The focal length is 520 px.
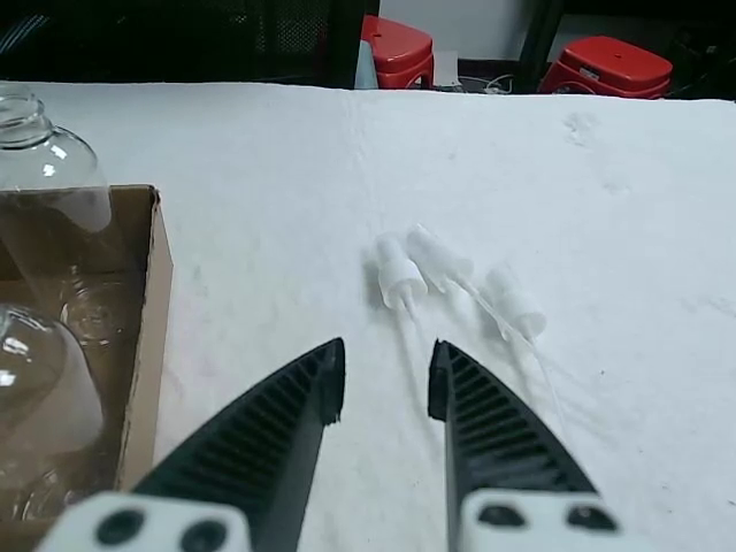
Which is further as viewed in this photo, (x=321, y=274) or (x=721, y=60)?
(x=721, y=60)

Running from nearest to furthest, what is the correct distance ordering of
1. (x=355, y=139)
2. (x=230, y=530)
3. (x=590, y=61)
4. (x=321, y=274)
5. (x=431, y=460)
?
1. (x=230, y=530)
2. (x=431, y=460)
3. (x=321, y=274)
4. (x=355, y=139)
5. (x=590, y=61)

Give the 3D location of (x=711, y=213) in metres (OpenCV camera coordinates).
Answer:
(0.272, -0.043, 0.407)

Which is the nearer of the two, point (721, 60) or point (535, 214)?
point (535, 214)

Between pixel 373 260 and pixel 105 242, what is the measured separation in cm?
15.6

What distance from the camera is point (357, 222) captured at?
1.196 feet

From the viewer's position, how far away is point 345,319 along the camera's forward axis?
11.91 inches

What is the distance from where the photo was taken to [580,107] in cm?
51.1

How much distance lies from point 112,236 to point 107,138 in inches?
7.55

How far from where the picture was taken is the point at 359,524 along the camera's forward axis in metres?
0.225

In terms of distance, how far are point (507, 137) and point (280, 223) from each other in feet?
0.755

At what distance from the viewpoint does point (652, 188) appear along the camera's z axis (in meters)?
0.425

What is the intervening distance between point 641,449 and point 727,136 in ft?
1.238

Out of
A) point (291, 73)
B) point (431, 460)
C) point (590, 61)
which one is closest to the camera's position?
point (431, 460)

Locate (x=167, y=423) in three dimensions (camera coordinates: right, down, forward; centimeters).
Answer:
(-9.3, 7.4, 25.0)

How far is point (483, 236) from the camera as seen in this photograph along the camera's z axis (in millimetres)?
366

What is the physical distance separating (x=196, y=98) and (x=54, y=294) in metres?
0.254

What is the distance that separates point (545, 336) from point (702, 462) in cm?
9.6

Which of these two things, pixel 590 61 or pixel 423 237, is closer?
pixel 423 237

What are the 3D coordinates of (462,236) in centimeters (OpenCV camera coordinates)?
(7.0, -2.3, 36.4)

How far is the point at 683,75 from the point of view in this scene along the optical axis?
59.13 inches

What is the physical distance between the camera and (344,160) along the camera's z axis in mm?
417

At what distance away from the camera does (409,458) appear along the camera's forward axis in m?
0.247
